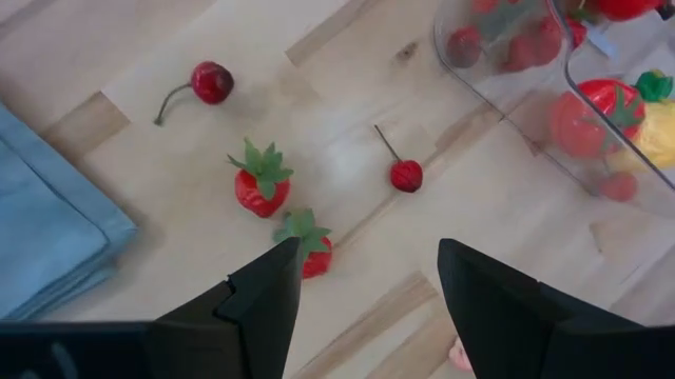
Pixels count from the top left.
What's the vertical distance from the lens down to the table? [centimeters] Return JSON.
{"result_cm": 22.2}
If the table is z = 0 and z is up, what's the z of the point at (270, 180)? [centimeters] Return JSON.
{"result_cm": 3.1}
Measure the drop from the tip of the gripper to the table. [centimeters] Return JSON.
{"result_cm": 12.4}
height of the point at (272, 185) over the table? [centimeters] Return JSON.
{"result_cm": 3.1}
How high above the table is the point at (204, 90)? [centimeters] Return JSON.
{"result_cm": 1.7}
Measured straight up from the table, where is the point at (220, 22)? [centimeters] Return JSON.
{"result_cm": 0.0}
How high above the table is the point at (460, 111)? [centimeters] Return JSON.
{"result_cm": 0.0}
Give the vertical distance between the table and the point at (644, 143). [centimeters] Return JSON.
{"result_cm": 3.9}
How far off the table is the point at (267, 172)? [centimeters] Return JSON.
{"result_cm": 2.9}
